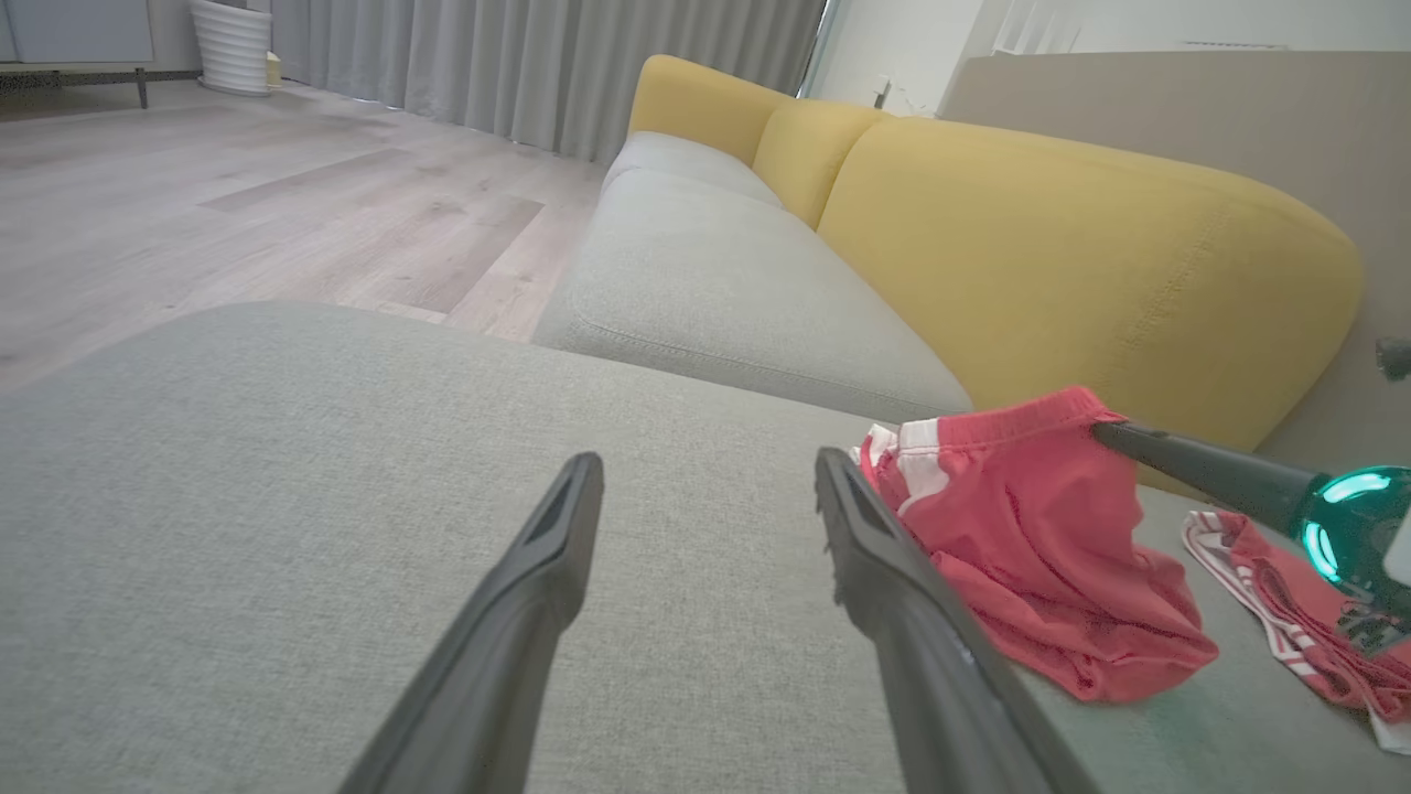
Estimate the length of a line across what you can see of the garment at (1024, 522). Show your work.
True size: about 14.3 cm
Endpoints: (980, 413), (1096, 699)
Size in pixels = sqrt((1096 - 980)^2 + (699 - 413)^2) = 309 px
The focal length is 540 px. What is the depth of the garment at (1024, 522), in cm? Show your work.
Distance from the camera = focal length * true size / size in pixels = 540 * 14.3 / 309 = 25.0 cm
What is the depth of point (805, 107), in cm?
206.0
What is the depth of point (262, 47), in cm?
242.7
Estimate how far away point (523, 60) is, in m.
3.127
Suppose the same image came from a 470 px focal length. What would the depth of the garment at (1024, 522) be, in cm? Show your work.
Distance from the camera = focal length * true size / size in pixels = 470 * 14.3 / 309 = 21.8 cm
